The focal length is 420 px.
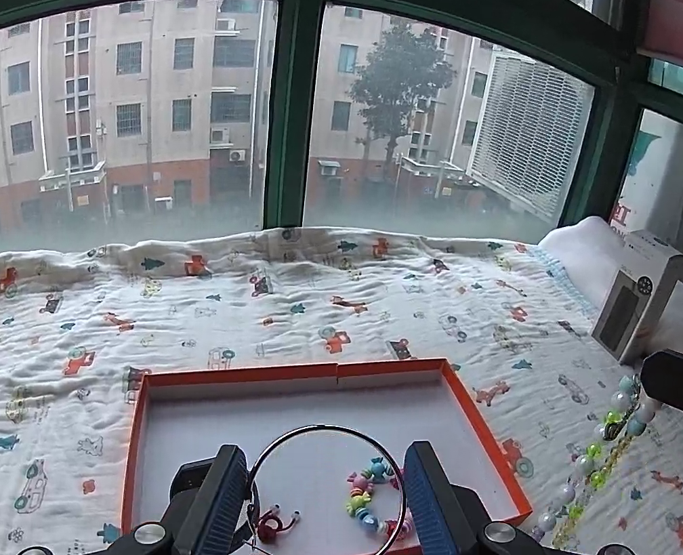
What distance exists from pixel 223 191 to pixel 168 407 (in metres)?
0.329

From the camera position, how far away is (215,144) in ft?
1.749

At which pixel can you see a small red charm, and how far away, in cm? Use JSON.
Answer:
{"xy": [272, 526], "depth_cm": 25.4}

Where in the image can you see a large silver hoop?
(299, 432)

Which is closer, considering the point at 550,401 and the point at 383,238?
the point at 550,401

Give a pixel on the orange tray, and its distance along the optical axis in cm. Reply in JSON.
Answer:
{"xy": [480, 430], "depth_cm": 34.3}

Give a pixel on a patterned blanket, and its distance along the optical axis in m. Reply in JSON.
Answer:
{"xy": [55, 415], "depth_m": 0.314}

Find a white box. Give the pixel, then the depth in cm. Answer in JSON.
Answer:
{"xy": [636, 297], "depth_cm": 46.6}

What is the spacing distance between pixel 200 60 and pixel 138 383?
404 mm

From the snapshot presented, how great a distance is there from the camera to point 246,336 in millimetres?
450

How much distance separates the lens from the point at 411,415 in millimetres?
380

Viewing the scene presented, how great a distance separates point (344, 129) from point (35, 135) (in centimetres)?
43.6

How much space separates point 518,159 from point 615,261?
0.257 meters

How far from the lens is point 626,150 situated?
2.293 ft

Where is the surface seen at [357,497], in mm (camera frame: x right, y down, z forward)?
(13, 164, 281)

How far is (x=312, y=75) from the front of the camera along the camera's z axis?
0.501 m

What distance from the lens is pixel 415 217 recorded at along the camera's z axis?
0.699 metres

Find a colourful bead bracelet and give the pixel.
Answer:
[365, 499]

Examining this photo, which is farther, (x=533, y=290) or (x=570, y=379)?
(x=533, y=290)

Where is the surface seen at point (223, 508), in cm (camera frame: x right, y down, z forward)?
(-2.9, 5.5, 8.7)

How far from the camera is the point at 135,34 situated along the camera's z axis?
0.421 meters

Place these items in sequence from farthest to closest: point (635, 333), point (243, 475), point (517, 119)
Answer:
point (517, 119) → point (635, 333) → point (243, 475)

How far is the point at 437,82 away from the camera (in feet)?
1.929
